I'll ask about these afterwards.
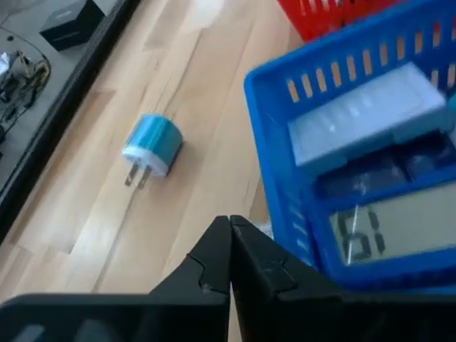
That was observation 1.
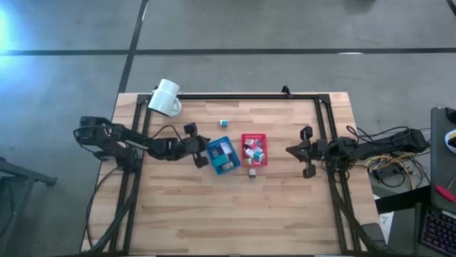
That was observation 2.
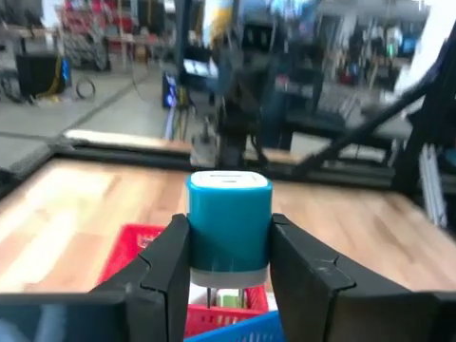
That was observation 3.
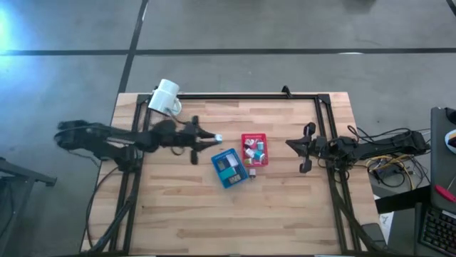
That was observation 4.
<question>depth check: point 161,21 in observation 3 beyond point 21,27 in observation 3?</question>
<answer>Yes.</answer>
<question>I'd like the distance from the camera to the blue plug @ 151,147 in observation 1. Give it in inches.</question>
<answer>Looks like 7.9 inches.</answer>
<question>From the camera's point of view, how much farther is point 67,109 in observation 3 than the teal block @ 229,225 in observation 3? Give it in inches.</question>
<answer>Looks like 132.6 inches.</answer>
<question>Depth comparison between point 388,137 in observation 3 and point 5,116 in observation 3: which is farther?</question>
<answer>Point 5,116 in observation 3 is the more distant one.</answer>
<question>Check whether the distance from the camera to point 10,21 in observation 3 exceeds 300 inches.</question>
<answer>No.</answer>
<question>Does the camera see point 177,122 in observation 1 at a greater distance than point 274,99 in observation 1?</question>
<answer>Yes.</answer>
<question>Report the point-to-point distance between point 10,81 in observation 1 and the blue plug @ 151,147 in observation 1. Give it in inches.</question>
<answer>My estimate is 134.9 inches.</answer>
